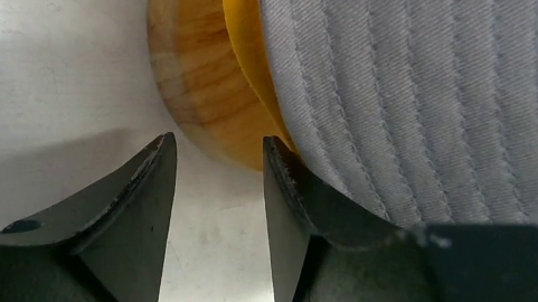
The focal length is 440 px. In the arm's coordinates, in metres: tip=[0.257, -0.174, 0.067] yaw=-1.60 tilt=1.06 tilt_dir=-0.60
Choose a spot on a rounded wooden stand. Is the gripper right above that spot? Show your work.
Rounded wooden stand: at (209, 97)
Going straight down, the gripper lands at: (221, 142)
Gap right in the image ≈ 0.016 m, ignoring height (the point only appears left of the landing spot because of the viewpoint)
Gap up in the image ≈ 0.013 m
Image right, in the arm's axes = (cos(yaw), sin(yaw)) = (cos(-1.60), sin(-1.60)) = (-0.029, -1.000)
Image up, in the arm's axes = (-sin(yaw), cos(yaw)) = (1.000, -0.029)
Move = gap right × image right + gap up × image up = 0.016 × (-0.029, -1.000) + 0.013 × (1.000, -0.029) = (0.013, -0.016) m
Target = tip + move = (0.257, -0.174) + (0.013, -0.016) = (0.270, -0.190) m
Length of the move = √(0.013² + (-0.016)²) = 0.021 m
Lined up (within 0.02 m)? 0.021 ≥ 0.02, so no
